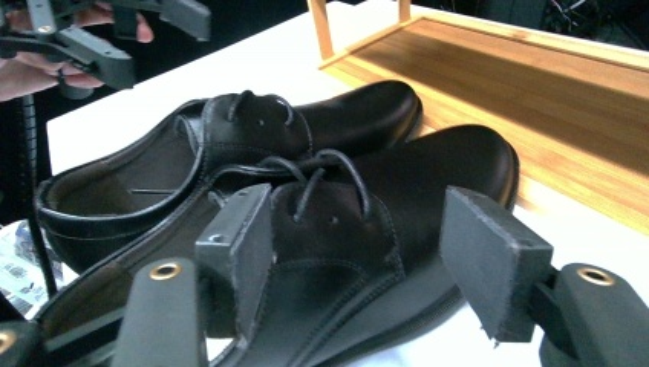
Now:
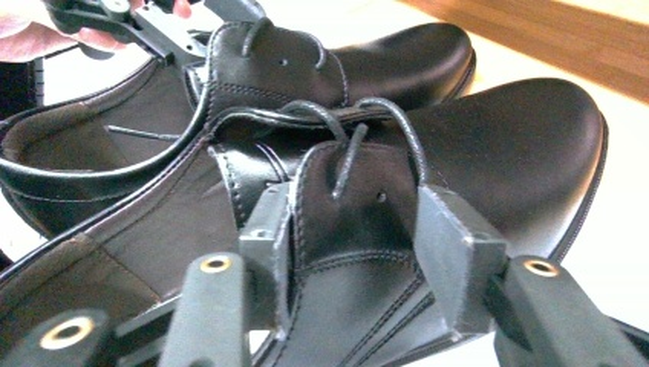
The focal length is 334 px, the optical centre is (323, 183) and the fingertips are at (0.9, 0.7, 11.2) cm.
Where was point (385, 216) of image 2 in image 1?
[337, 234]
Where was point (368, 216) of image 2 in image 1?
[322, 233]
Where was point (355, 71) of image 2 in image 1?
[318, 124]
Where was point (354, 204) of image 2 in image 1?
[311, 224]
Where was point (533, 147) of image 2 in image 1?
[455, 178]
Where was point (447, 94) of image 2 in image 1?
[398, 137]
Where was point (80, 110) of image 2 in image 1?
[101, 168]
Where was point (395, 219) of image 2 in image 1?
[346, 236]
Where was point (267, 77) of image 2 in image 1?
[248, 135]
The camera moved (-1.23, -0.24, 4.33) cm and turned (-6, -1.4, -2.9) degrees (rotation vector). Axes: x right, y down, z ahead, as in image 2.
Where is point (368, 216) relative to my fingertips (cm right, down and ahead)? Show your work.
In image 1: (322, 233)
Lens distortion: small
Corrected for the turn = (322, 233) rotated by (6, 1.4, 2.9) degrees = (329, 198)
Shift in x = 329 - 368 = -39 px
Pixels from centre = 329 - 323 = 6 px
Depth = (focal length * move right - pixels from centre * move ahead) / shift = (334 * (-1.23) - 6 * 4.33) / (-39) = (-410.82 - 25.98) / (-39) = -436.8 / (-39) = 11.2 cm
Right of the camera = (x - centre x) * depth / focal length = (368 - 323) * 11.2 / 334 = 1.5 cm
Down from the camera = (y - centre y) * depth / focal length = (216 - 183) * 11.2 / 334 = 1.1 cm
From the fingertips = (right, down, depth) - fingertips = (1.5, 1.1, 11.2) - (0.9, 0.7, 11.2) = (0.6, 0.4, 0.0) cm
Would closing now pinch that exact spot? yes
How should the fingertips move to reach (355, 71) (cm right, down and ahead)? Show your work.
In image 1: (318, 124)
Lens distortion: small
Corrected for the turn = (318, 124) rotated by (6, 1.4, 2.9) degrees = (330, 87)
Shift in x = 330 - 355 = -25 px
Pixels from centre = 330 - 323 = 7 px
Depth = (focal length * move right - pixels from centre * move ahead) / shift = (334 * (-1.23) - 7 * 4.33) / (-25) = (-410.82 - 30.31) / (-25) = -441.13 / (-25) = 17.6 cm
Right of the camera = (x - centre x) * depth / focal length = (355 - 323) * 17.6 / 334 = 1.7 cm
Down from the camera = (y - centre y) * depth / focal length = (71 - 183) * 17.6 / 334 = -5.9 cm
From the fingertips = (right, down, depth) - fingertips = (1.7, -5.9, 17.6) - (0.9, 0.7, 11.2) = (0.8, -6.6, 6.4) cm
Would closing now pinch that exact spot? no
